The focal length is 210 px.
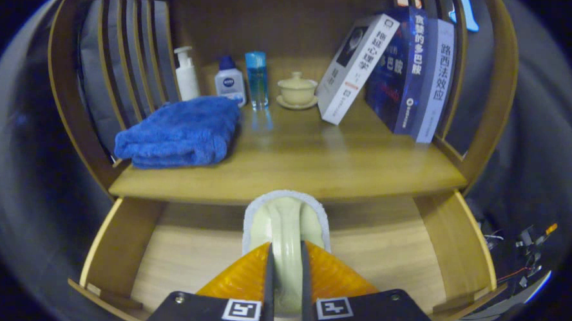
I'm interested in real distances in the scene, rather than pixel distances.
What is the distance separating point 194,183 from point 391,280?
321 millimetres

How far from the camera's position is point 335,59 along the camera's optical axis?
1.409ft

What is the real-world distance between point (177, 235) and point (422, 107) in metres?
0.493

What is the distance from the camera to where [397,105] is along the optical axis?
1.050ft

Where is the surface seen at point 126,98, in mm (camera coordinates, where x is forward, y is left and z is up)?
(277, 281, 129)

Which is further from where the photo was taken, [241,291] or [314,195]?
[314,195]

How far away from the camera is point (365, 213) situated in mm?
345

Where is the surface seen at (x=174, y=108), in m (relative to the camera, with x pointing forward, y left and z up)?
(0.337, 0.204, 0.110)

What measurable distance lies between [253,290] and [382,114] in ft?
1.369

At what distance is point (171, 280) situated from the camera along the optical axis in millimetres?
245

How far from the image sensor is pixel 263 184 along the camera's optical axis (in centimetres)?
25.2

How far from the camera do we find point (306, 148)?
12.43 inches

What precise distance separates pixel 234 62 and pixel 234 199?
1.167 ft

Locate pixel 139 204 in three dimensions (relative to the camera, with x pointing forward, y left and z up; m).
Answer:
(0.289, 0.251, -0.085)

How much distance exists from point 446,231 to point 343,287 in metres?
0.283

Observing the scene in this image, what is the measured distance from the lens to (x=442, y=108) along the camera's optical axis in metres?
0.272

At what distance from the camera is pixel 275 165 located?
28.4cm

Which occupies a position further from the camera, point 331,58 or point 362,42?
point 331,58

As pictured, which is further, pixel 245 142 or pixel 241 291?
pixel 245 142

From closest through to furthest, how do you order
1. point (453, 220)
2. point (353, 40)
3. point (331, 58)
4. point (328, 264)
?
point (328, 264)
point (453, 220)
point (353, 40)
point (331, 58)

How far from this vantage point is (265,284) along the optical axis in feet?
0.274

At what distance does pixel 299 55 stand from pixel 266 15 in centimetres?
14.4

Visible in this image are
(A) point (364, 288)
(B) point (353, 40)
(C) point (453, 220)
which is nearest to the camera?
(A) point (364, 288)
